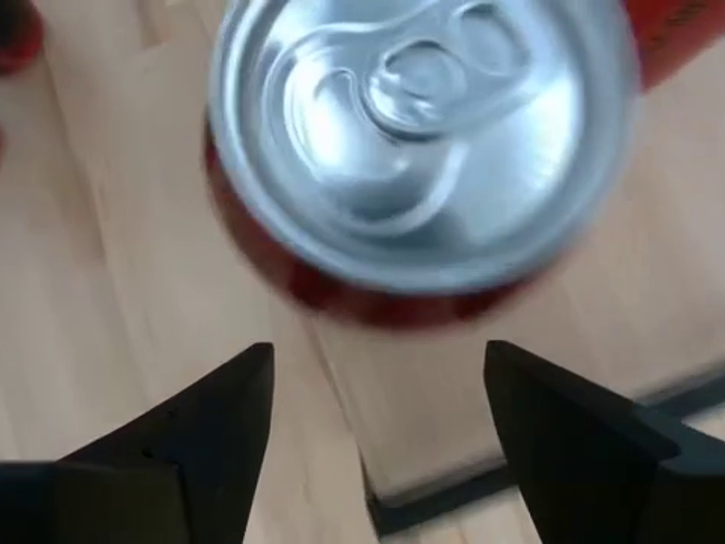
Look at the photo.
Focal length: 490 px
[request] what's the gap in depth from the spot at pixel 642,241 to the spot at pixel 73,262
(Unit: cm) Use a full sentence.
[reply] Compared with the spot at pixel 642,241, the spot at pixel 73,262 is farther from the lens by 13 centimeters.
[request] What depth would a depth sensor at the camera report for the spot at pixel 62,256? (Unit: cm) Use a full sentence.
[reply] The distance between the lens and the spot at pixel 62,256 is 33 centimeters.
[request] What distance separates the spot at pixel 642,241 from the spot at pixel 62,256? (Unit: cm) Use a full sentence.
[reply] Measured point to point, the spot at pixel 642,241 and the spot at pixel 62,256 are 34 centimeters apart.
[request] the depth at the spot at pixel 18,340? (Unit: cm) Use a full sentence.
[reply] The image puts the spot at pixel 18,340 at a depth of 32 centimeters.
